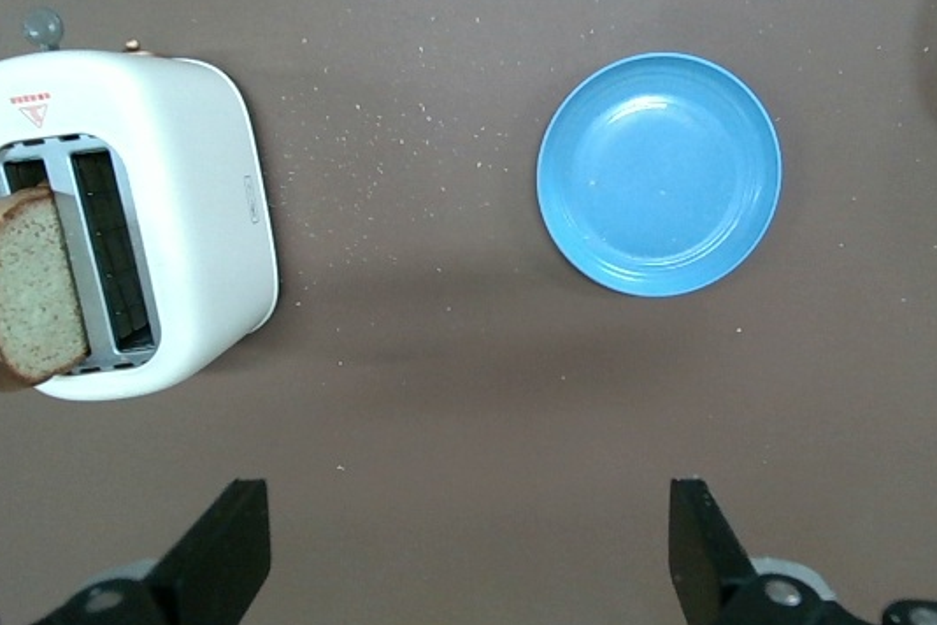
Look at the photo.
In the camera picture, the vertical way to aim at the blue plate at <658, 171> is up.
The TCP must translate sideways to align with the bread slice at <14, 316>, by 0.27 m to the left.
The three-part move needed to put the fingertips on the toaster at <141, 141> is 0.22 m to the left, 0.10 m up and 0.25 m forward.
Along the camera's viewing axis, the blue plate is 0.57 m out.
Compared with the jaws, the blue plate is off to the right.
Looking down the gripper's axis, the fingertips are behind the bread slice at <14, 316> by 0.21 m.
